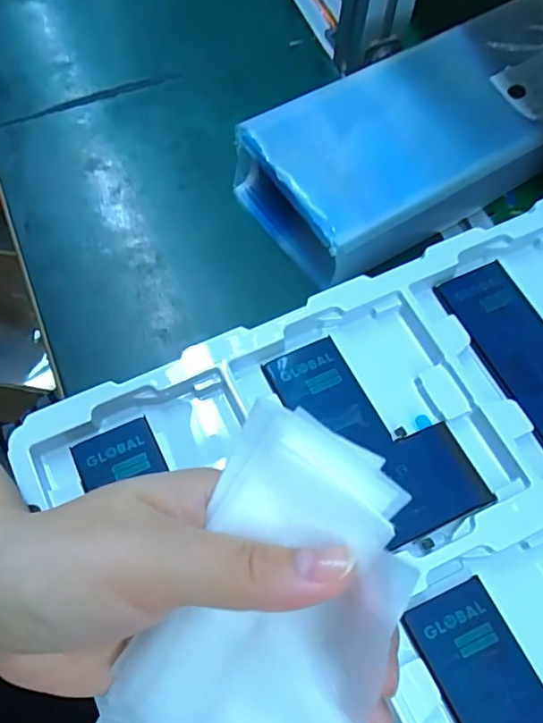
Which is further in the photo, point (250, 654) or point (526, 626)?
point (526, 626)

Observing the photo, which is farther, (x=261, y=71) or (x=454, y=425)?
(x=261, y=71)

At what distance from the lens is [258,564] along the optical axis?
5.20 inches

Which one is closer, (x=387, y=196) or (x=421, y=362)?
(x=421, y=362)

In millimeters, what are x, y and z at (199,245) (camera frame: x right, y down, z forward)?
(-55, -81, 409)

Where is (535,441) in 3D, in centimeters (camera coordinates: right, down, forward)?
(12.5, 4.1, 25.4)

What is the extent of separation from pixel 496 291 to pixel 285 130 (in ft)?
0.654

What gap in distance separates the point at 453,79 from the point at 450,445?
0.312 meters

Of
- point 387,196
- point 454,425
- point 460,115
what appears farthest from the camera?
point 460,115

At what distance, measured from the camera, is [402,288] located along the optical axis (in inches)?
11.23

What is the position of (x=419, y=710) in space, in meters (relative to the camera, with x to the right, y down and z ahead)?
(0.059, 0.140, 0.192)

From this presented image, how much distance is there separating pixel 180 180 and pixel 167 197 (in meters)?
0.018

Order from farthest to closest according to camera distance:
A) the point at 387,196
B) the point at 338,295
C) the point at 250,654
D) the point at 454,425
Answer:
the point at 387,196 > the point at 338,295 > the point at 454,425 > the point at 250,654

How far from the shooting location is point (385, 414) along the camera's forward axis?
257 millimetres

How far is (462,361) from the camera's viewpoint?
0.273 meters

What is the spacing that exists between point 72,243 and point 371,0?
0.283m

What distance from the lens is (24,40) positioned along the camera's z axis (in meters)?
0.518

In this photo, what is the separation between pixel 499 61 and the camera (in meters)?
0.447

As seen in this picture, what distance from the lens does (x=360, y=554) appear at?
13.8 cm

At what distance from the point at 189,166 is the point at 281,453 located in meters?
0.352

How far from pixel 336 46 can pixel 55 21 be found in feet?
0.843

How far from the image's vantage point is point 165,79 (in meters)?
0.490

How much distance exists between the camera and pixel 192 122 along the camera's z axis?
0.467m
